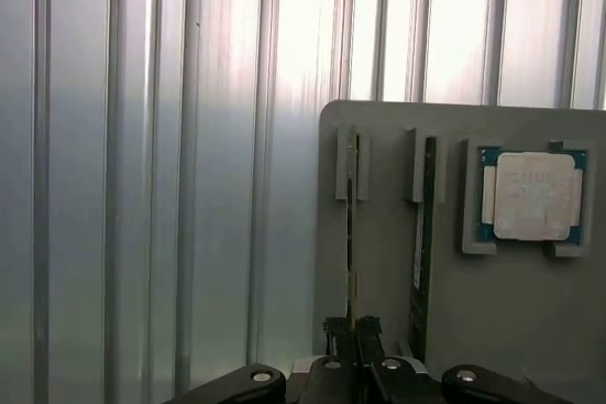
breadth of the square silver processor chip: 4.8 centimetres
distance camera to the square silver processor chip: 21.3 centimetres
